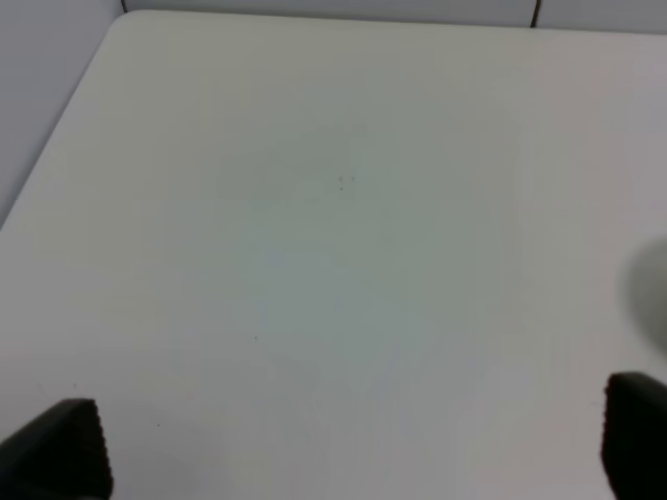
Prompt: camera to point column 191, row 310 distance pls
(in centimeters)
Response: 42.5 cm.

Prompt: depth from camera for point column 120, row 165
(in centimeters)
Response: 51.1 cm.

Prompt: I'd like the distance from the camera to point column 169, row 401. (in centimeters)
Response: 38.4 cm.

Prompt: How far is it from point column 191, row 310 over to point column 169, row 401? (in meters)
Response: 0.065 m.

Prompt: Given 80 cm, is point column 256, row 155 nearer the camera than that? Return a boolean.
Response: True

